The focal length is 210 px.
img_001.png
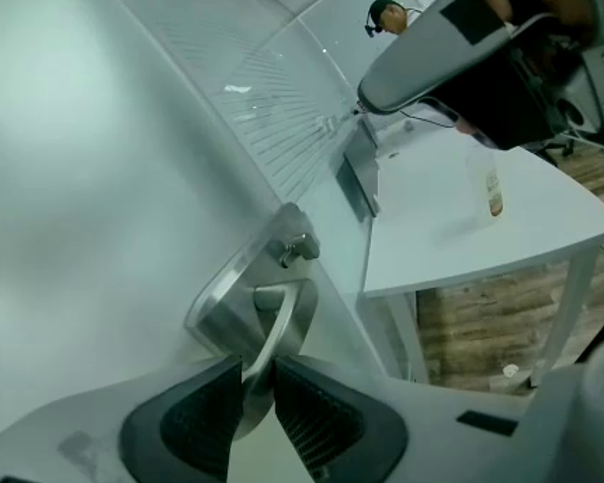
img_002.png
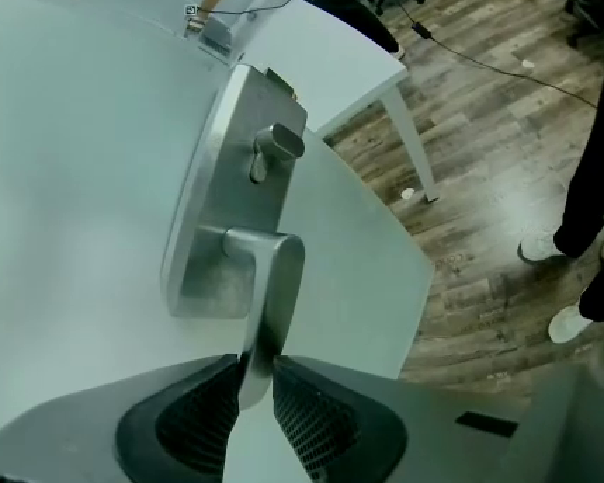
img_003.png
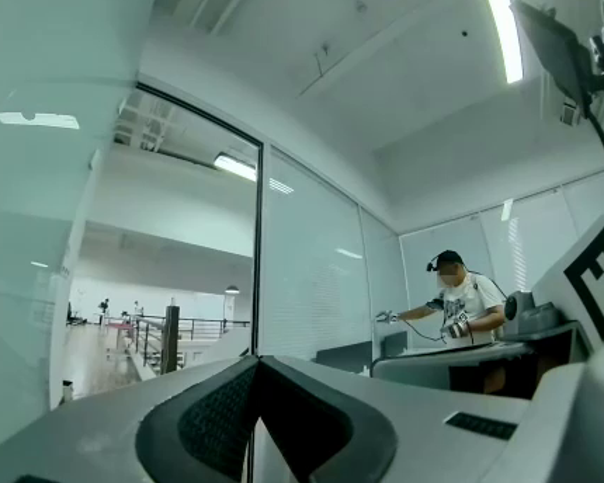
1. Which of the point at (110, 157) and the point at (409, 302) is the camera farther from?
point at (409, 302)
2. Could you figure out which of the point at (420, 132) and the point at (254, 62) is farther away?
point at (420, 132)
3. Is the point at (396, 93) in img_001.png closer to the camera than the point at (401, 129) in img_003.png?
yes
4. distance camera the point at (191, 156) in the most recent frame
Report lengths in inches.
101.1
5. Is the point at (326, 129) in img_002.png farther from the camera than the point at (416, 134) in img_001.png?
no
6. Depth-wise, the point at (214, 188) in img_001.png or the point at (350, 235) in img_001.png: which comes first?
point at (214, 188) in img_001.png
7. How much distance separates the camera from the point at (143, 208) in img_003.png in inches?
82.8
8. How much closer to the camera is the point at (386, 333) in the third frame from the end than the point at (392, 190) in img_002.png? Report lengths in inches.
19.2
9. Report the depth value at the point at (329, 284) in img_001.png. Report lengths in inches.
14.7
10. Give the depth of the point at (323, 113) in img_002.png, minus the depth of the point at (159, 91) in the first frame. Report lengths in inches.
12.1
